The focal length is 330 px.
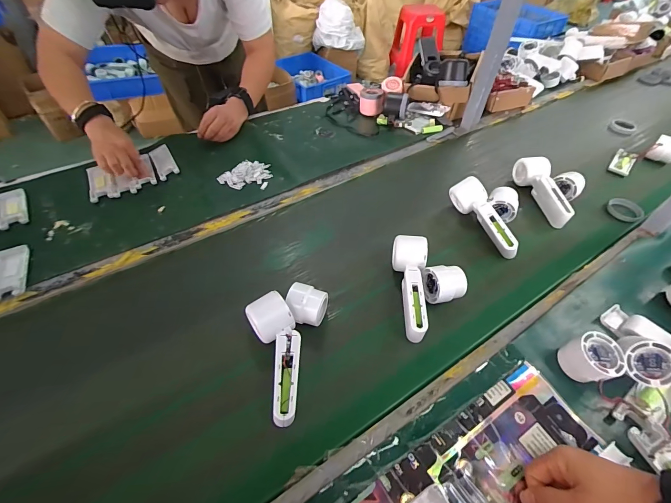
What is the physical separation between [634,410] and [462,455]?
0.224 meters

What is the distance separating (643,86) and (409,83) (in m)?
0.891

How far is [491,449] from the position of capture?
0.367 metres

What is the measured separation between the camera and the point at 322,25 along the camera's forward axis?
2.262m

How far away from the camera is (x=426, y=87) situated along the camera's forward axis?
2.602ft

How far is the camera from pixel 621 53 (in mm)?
1066

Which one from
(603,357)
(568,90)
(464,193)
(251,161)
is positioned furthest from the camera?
(568,90)

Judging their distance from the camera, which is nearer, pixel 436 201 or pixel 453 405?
pixel 453 405

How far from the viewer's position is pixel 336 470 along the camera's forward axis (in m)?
0.352

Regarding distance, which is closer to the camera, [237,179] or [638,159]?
[237,179]

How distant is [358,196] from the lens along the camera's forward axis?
663 millimetres

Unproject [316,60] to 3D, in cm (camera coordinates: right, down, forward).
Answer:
(-13.6, -137.8, 236.8)

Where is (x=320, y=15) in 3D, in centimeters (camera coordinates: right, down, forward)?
(-9.9, -161.4, 224.3)

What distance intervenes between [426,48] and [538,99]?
0.391 m

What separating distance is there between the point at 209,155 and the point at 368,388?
57.3 cm

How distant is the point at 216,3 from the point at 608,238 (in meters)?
0.975

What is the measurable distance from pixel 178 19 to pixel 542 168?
35.14 inches

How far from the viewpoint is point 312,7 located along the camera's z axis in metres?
2.290

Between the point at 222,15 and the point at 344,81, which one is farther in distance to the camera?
the point at 344,81

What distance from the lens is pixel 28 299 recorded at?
0.553 meters

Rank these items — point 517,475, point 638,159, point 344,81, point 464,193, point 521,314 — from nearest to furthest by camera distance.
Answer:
point 517,475, point 521,314, point 464,193, point 638,159, point 344,81

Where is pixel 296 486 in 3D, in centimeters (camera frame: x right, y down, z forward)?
(-4.1, 24.8, 34.6)

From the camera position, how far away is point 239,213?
61.7 centimetres
